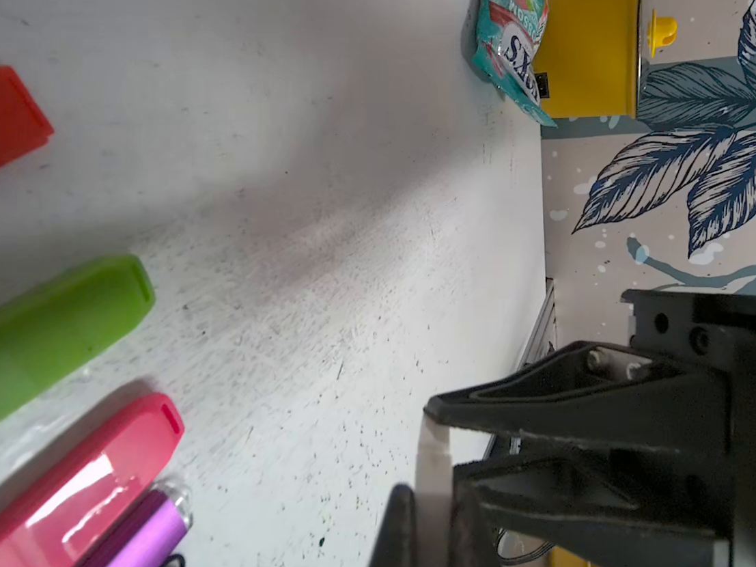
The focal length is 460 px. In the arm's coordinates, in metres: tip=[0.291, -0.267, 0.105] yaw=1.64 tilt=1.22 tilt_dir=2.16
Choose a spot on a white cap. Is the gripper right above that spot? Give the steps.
White cap: pixel (432, 478)
Where the gripper would land: (159, 440)
Gap right in the picture ~ -0.003 m
Gap up in the picture ~ 0.006 m (as if seen from straight overhead; perspective puts the point's pixel below the landing spot)
Picture right, in the arm's axes = (cos(yaw), sin(yaw)) = (cos(1.64), sin(1.64)) = (-0.069, 0.998)
Picture up, in the arm's axes = (-sin(yaw), cos(yaw)) = (-0.998, -0.069)
Move = gap right * picture right + gap up * picture up = -0.003 * (-0.069, 0.998) + 0.006 * (-0.998, -0.069) = (-0.006, -0.003) m
Target = tip + move = (0.291, -0.267) + (-0.006, -0.003) = (0.285, -0.270) m
Length of the move = sqrt((-0.006)**2 + (-0.003)**2) = 0.007 m
Lined up (within 0.02 m)? 0.007 < 0.02, so yes
